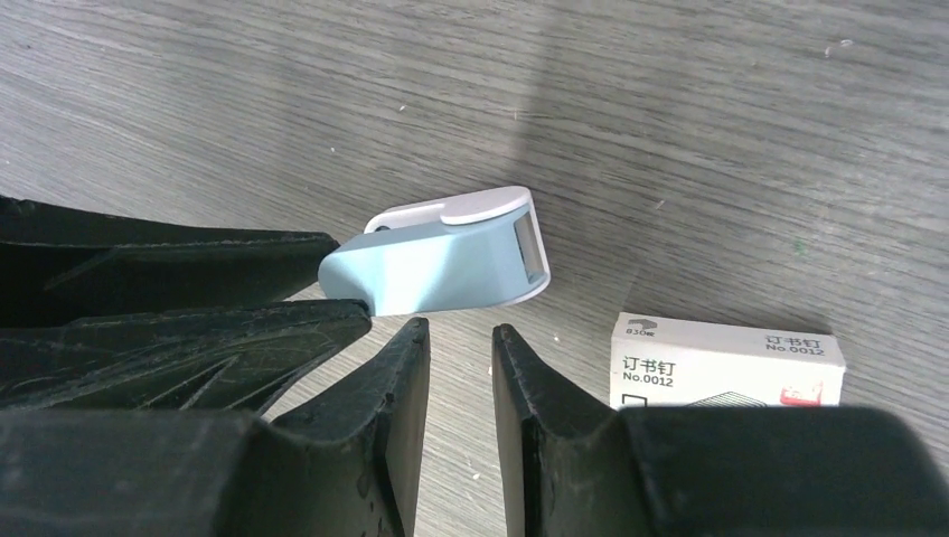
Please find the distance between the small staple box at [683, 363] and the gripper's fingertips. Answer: 0.064 meters.
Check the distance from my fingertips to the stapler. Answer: 0.033 meters.
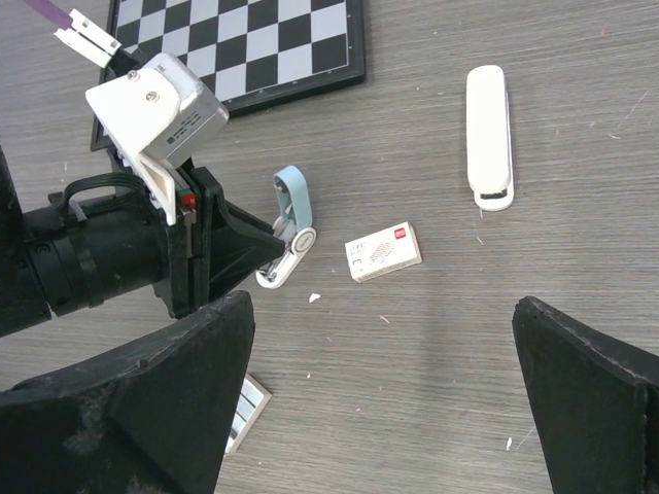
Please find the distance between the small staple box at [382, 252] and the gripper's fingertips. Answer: 0.194 meters.
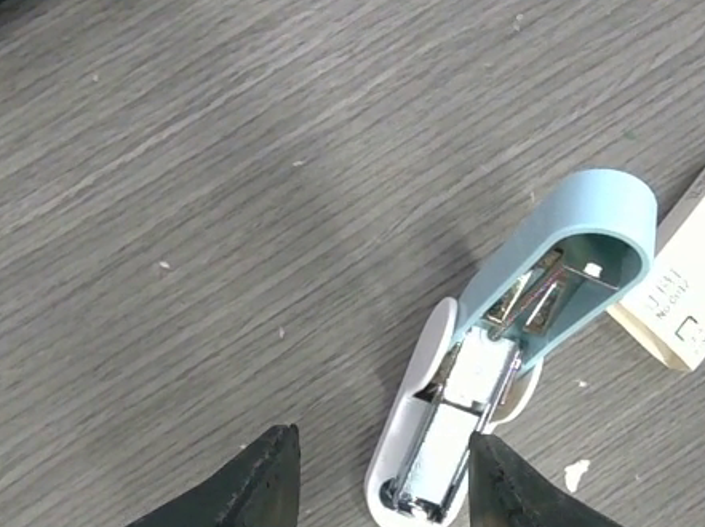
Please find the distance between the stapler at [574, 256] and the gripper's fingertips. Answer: 0.057 meters.
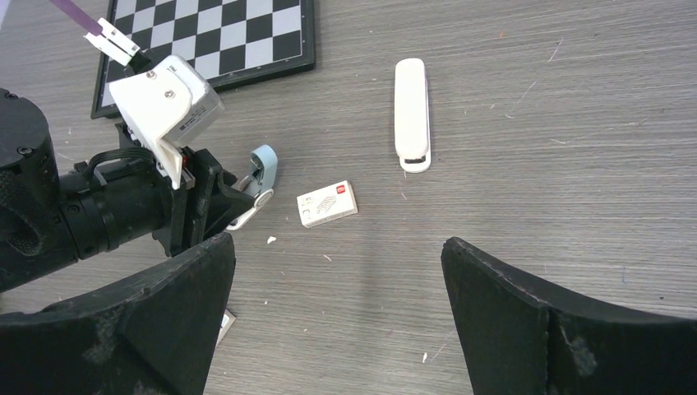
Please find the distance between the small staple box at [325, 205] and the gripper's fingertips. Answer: 0.195 meters.
